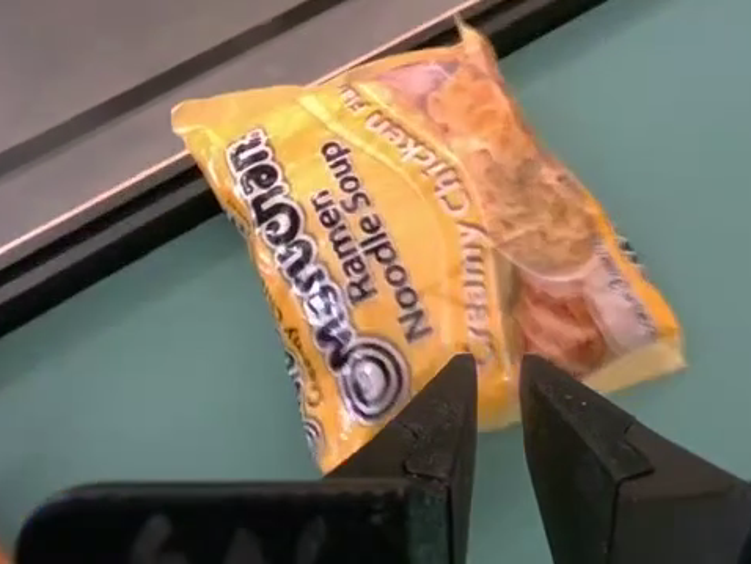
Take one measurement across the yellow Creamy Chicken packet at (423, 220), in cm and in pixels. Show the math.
Actual size: about 13.2 cm
Opposite edges: (358, 67), (510, 423)
Size in the image = sqrt((510 - 358)^2 + (423 - 67)^2) = 387 px
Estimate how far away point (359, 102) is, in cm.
17.0
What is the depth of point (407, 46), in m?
0.215
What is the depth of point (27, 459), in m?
0.165
